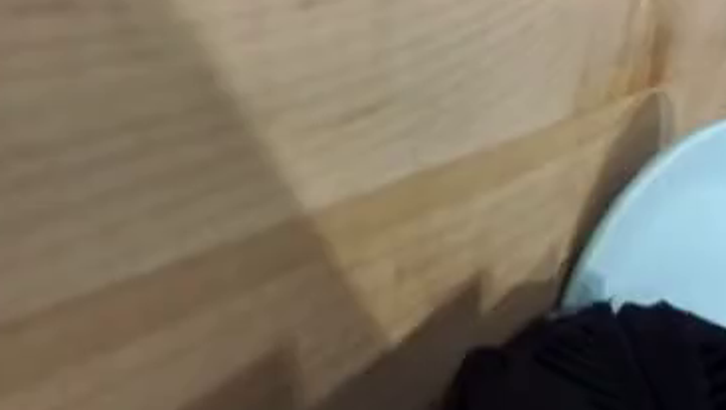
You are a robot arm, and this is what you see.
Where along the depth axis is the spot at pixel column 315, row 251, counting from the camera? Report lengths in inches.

3.8

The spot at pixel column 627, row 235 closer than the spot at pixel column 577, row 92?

no

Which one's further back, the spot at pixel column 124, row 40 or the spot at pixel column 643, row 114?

spot at pixel column 643, row 114

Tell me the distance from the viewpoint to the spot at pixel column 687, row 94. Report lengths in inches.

9.9

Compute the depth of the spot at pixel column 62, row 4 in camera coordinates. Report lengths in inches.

2.4

